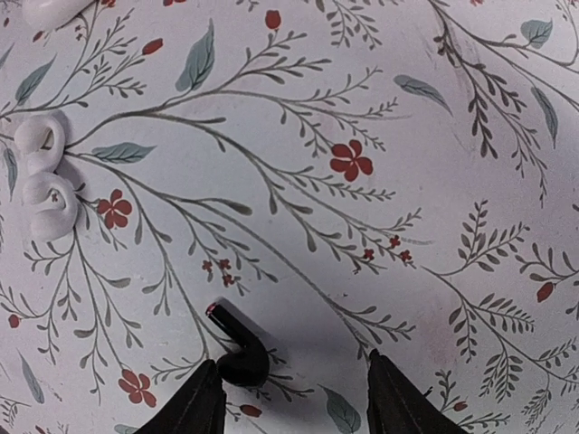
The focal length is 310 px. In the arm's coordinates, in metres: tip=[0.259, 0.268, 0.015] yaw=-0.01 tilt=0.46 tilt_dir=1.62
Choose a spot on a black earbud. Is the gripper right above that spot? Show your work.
Black earbud: pixel (244, 368)
Where the gripper would land: (295, 363)
Offset right in the image ~ -0.018 m
Offset up in the image ~ 0.000 m
Image right, in the arm's axes = (cos(yaw), sin(yaw)) = (cos(-0.01), sin(-0.01)) = (1.000, -0.010)
Image up, in the arm's axes = (-sin(yaw), cos(yaw)) = (0.010, 1.000)
Move = offset right * image right + offset up * image up = -0.018 * (1.000, -0.010) + 0.000 * (0.010, 1.000) = (-0.018, 0.000) m
New position = tip + move = (0.259, 0.268) + (-0.018, 0.000) = (0.241, 0.268) m
Length of the move = sqrt((-0.018)**2 + 0.000**2) = 0.018 m
Lined up (within 0.02 m)? 0.018 < 0.02, so yes
